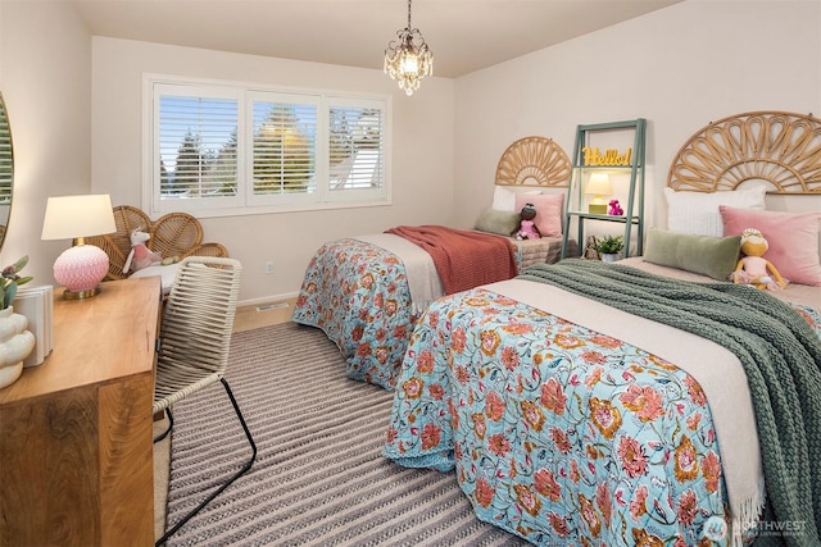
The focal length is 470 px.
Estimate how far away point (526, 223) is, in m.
4.31
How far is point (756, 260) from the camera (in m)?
2.50
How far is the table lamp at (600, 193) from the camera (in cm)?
394.1
